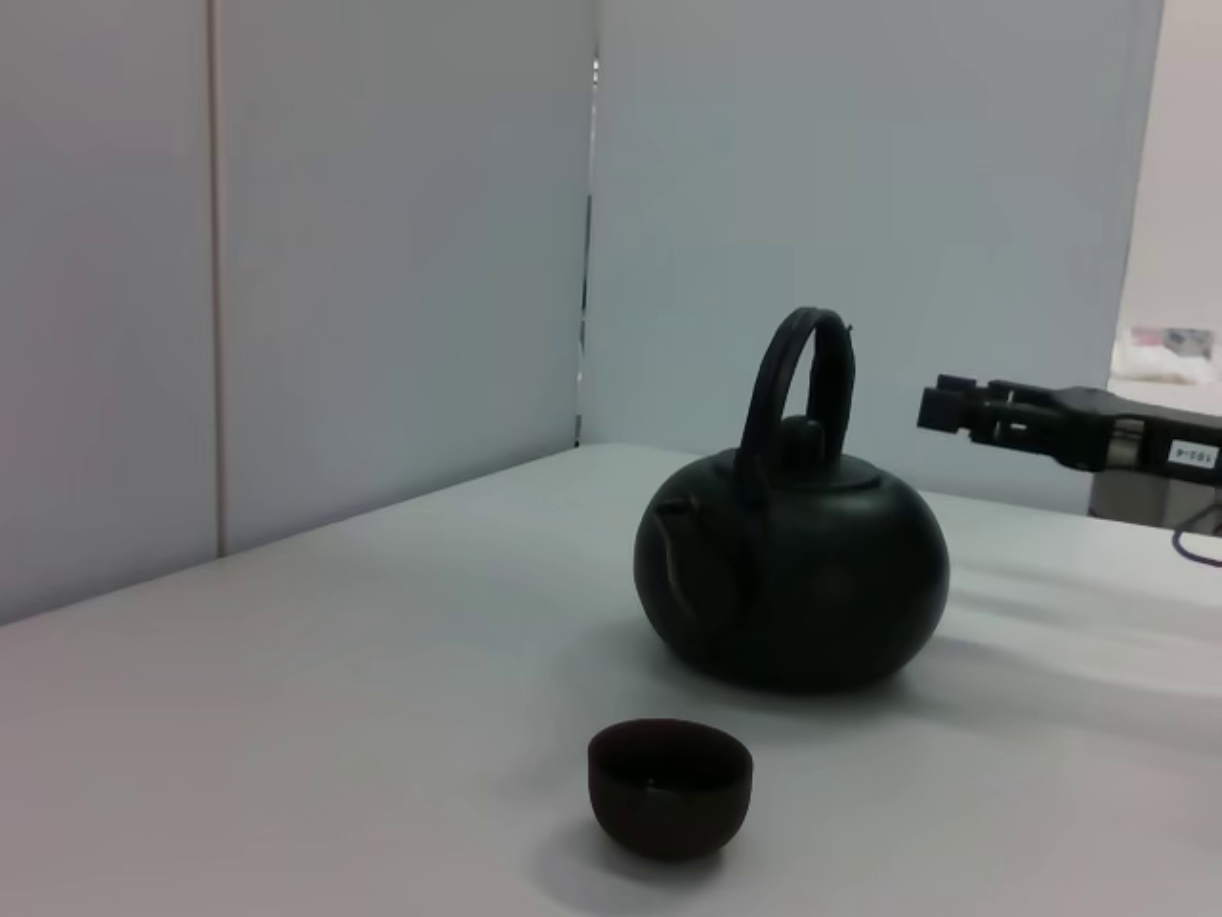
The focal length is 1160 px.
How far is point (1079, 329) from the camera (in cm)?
82.4
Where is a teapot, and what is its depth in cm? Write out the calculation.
Location: (795, 562)
Opposite edges: (635, 587), (886, 474)
Size in pixels = √((886 - 635)² + (587 - 474)²) = 275 px
Actual size ≈ 11.6 cm
Depth = focal length × actual size / size in pixels = 1160 × 11.6 / 275 = 48.9 cm
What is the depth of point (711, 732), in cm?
37.6
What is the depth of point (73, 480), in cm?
54.2
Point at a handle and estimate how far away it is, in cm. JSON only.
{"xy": [770, 383], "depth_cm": 46.1}
